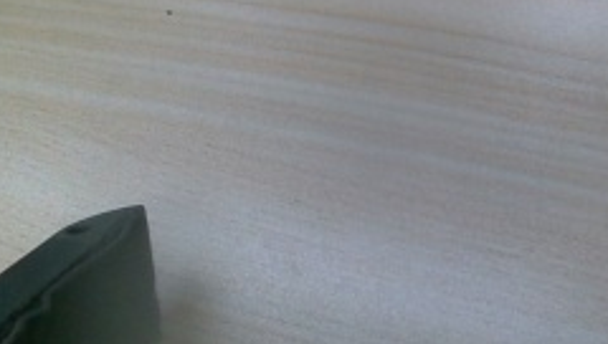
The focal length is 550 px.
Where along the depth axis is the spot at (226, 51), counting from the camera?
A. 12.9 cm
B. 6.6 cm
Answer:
A
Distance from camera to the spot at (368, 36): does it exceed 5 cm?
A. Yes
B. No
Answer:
A
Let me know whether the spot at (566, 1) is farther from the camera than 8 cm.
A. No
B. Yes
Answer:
B
